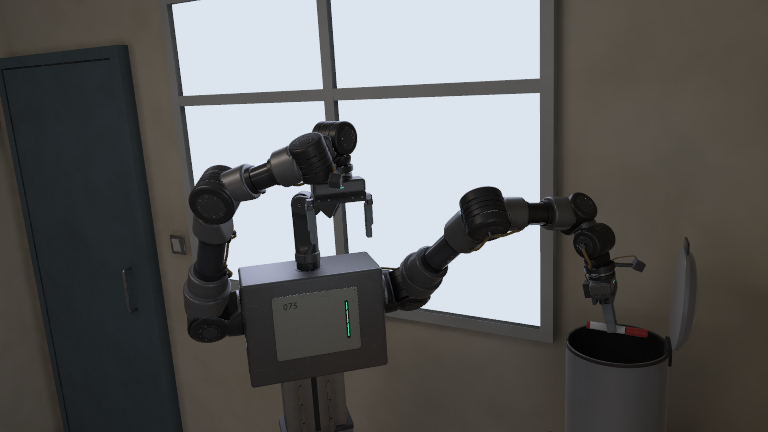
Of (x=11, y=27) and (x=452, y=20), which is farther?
(x=11, y=27)

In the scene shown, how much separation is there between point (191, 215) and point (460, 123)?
126.8cm

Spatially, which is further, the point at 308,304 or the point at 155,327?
the point at 155,327

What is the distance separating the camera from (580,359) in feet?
4.95

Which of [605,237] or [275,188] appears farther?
[275,188]

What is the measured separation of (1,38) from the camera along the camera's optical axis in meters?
3.05

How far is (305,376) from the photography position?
5.174 feet

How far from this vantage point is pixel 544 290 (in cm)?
188.2

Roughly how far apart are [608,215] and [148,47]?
1.92 m

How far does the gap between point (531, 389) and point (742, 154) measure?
948 millimetres

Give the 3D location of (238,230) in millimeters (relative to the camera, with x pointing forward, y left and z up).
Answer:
(2512, 589, -59)

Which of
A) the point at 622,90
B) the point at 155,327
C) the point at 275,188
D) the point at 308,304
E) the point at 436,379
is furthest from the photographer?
the point at 155,327

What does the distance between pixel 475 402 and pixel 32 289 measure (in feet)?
8.52

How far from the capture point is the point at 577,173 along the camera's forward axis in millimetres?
1790

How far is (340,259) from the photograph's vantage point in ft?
5.47

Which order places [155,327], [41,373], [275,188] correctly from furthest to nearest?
[41,373] > [155,327] > [275,188]

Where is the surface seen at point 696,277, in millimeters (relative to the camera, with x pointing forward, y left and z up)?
(1393, -702, -138)

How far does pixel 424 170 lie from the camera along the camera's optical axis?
2028 millimetres

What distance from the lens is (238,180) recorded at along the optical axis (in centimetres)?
126.0

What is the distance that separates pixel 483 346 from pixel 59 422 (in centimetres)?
278.2

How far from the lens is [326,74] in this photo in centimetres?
210.5

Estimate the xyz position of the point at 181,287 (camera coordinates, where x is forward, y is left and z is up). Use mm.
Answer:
(2780, 907, -320)

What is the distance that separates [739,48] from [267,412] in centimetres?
219.2
